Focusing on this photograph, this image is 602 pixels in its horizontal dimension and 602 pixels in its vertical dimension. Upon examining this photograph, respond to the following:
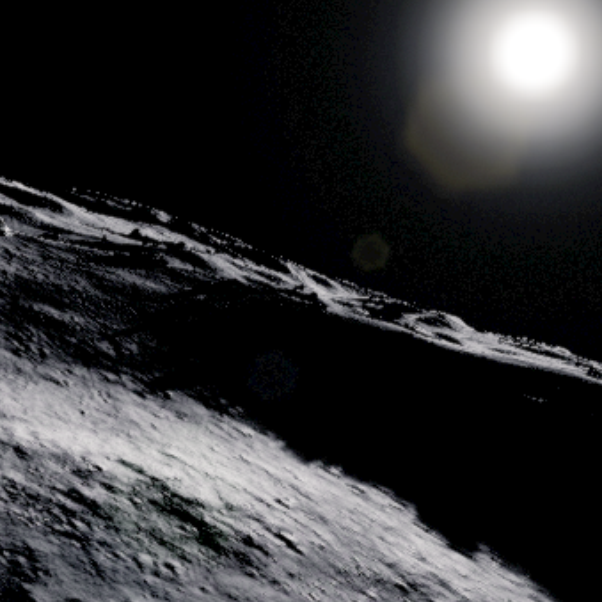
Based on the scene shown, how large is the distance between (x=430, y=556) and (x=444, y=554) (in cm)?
108

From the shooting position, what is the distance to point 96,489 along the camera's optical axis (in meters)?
20.2

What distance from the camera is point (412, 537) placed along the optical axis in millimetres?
24991

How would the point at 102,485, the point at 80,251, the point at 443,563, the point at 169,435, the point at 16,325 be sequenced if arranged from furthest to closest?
1. the point at 80,251
2. the point at 16,325
3. the point at 169,435
4. the point at 443,563
5. the point at 102,485

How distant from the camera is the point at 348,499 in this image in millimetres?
27063

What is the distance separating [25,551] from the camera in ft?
51.1

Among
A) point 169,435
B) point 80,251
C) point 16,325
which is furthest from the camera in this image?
point 80,251

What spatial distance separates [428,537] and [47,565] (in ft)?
54.9

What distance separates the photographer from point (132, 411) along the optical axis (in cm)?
3031

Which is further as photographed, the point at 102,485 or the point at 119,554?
the point at 102,485

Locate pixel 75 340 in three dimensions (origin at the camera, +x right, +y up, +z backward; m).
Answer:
(-14.63, -2.67, -37.89)

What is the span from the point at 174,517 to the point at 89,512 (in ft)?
9.24

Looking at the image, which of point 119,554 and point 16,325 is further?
point 16,325

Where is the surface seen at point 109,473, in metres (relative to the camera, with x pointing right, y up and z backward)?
(-7.19, -6.58, -21.81)

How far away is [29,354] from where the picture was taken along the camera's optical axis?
33.6 meters

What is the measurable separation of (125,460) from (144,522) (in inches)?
201

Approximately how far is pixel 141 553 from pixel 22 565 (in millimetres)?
3254

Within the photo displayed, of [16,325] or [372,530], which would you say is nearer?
[372,530]

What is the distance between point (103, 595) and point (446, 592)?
1246 centimetres

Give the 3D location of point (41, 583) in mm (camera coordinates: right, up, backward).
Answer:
(-6471, -7137, -14545)

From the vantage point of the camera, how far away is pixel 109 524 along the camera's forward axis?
18.1m

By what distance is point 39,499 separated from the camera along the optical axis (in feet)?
60.4

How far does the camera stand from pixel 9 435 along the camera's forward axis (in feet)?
74.7
